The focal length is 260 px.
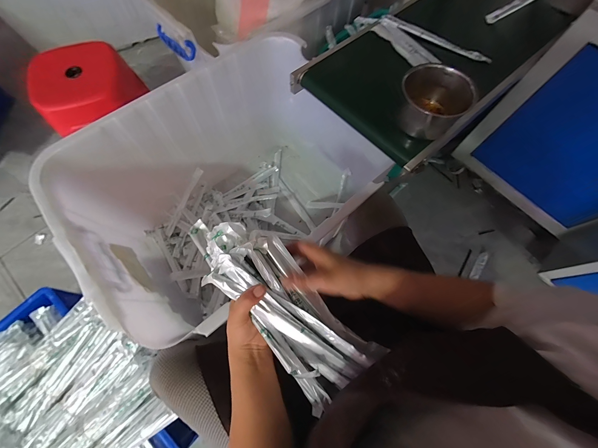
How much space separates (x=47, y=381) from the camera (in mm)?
545

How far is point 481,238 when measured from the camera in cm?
96.5

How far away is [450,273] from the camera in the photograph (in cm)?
89.2

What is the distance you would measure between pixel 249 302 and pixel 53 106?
88.5 cm

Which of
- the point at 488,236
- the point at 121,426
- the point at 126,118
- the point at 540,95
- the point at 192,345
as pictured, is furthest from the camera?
the point at 488,236

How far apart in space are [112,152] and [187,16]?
0.616 metres

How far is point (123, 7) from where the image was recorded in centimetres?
107.1

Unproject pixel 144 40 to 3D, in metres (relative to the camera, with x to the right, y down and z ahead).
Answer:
(-0.705, -0.838, 1.194)

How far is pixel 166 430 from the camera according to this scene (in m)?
0.560

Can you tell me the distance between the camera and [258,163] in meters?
1.024

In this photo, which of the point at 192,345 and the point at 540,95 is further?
the point at 540,95

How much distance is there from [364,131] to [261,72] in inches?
15.03

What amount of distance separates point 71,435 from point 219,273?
1.766 feet

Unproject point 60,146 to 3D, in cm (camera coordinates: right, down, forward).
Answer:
(-48.3, -15.7, 53.1)

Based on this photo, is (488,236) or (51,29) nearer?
(488,236)

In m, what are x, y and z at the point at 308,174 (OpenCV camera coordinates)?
(0.036, -0.188, 0.985)

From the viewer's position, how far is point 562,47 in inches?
23.94

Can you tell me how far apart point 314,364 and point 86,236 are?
0.535 meters

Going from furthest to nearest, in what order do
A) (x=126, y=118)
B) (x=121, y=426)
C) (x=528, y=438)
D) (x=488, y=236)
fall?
(x=488, y=236) > (x=126, y=118) > (x=121, y=426) > (x=528, y=438)

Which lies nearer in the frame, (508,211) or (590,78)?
(590,78)

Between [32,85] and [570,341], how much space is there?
120.6 cm

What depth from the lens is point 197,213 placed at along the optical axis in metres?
0.892

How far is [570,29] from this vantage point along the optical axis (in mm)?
573
